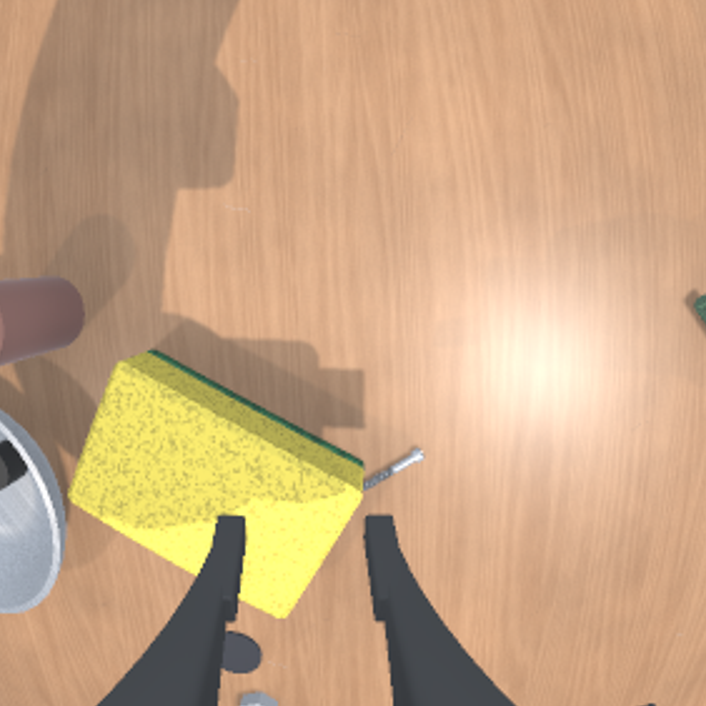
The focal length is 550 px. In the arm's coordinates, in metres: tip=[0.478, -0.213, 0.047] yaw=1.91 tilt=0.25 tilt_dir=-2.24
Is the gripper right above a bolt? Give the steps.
Bolt: at (394, 469)
Spot straight below the gripper: (335, 422)
Offset right in the image ≈ 0.021 m
Offset up in the image ≈ -0.015 m
Image right, in the arm's axes = (cos(yaw), sin(yaw)) = (cos(1.91), sin(1.91)) = (-0.333, 0.943)
Image up, in the arm's axes = (-sin(yaw), cos(yaw)) = (-0.943, -0.333)
Move = offset right × image right + offset up × image up = 0.021 × (-0.333, 0.943) + (-0.015) × (-0.943, -0.333) = (0.007, 0.025) m
New position = tip + move = (0.478, -0.213) + (0.007, 0.025) = (0.485, -0.188) m
Length of the move = √(0.007² + 0.025²) = 0.026 m
Lined up (within 0.02 m)? 0.026 ≥ 0.02, so no
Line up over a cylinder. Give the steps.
Cylinder: at (8, 321)
Spot straight below the gripper: (335, 422)
Offset right in the image ≈ -0.094 m
Offset up in the image ≈ 0.040 m
Image right, in the arm's axes = (cos(yaw), sin(yaw)) = (cos(1.91), sin(1.91)) = (-0.333, 0.943)
Image up, in the arm's axes = (-sin(yaw), cos(yaw)) = (-0.943, -0.333)
Move = offset right × image right + offset up × image up = -0.094 × (-0.333, 0.943) + 0.040 × (-0.943, -0.333) = (-0.006, -0.102) m
New position = tip + move = (0.478, -0.213) + (-0.006, -0.102) = (0.472, -0.315) m
Length of the move = √((-0.006)² + (-0.102)²) = 0.102 m
Lined up to begin with (within 0.02 m)? 0.102 ≥ 0.02, so no
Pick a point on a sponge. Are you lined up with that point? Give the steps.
Sponge: at (209, 466)
Spot straight below the gripper: (335, 422)
Offset right in the image ≈ -0.036 m
Offset up in the image ≈ -0.007 m
Image right, in the arm's axes = (cos(yaw), sin(yaw)) = (cos(1.91), sin(1.91)) = (-0.333, 0.943)
Image up, in the arm's axes = (-sin(yaw), cos(yaw)) = (-0.943, -0.333)
Move = offset right × image right + offset up × image up = -0.036 × (-0.333, 0.943) + (-0.007) × (-0.943, -0.333) = (0.019, -0.032) m
New position = tip + move = (0.478, -0.213) + (0.019, -0.032) = (0.497, -0.245) m
Length of the move = √(0.019² + (-0.032)²) = 0.037 m
Lined up (within 0.02 m)? 0.037 ≥ 0.02, so no
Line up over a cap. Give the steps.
Cap: at (1, 466)
Spot straight below the gripper: (335, 422)
Offset right in the image ≈ -0.128 m
Offset up in the image ≈ -0.020 m
Image right, in the arm's axes = (cos(yaw), sin(yaw)) = (cos(1.91), sin(1.91)) = (-0.333, 0.943)
Image up, in the arm's axes = (-sin(yaw), cos(yaw)) = (-0.943, -0.333)
Move = offset right × image right + offset up × image up = -0.128 × (-0.333, 0.943) + (-0.020) × (-0.943, -0.333) = (0.061, -0.114) m
New position = tip + move = (0.478, -0.213) + (0.061, -0.114) = (0.539, -0.327) m
Length of the move = √(0.061² + (-0.114)²) = 0.129 m
Lined up to begin with (within 0.02 m)? 0.129 ≥ 0.02, so no
